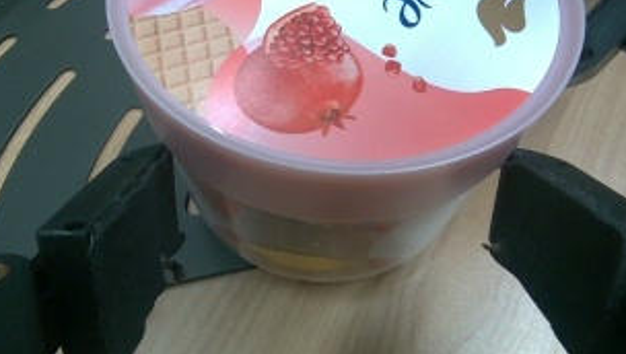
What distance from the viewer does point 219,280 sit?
14.6 centimetres

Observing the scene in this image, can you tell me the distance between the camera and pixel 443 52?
0.247 ft

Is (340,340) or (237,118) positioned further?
(340,340)

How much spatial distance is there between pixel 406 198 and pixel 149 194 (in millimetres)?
46

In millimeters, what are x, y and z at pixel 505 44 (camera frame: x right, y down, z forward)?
(33, -23, 77)

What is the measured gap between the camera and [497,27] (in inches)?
3.09

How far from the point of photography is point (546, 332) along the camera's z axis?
0.449 feet

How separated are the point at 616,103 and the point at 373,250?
0.449 ft

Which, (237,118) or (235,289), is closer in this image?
(237,118)

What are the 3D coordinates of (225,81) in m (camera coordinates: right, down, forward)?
(-0.014, -0.016, 0.072)

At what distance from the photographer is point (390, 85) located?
7.2 cm

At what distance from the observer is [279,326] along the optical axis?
0.458 ft

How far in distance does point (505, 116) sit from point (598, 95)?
0.134 meters

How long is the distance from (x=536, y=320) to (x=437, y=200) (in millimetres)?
87

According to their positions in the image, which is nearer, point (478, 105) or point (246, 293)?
point (478, 105)

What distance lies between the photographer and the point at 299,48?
0.074m

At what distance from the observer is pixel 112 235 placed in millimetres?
68

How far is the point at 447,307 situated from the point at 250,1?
0.109m

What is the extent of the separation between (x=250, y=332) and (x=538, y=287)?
3.45 inches

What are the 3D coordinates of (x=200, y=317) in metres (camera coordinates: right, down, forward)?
(-0.036, 0.044, 0.141)

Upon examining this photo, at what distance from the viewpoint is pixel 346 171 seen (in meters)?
0.064
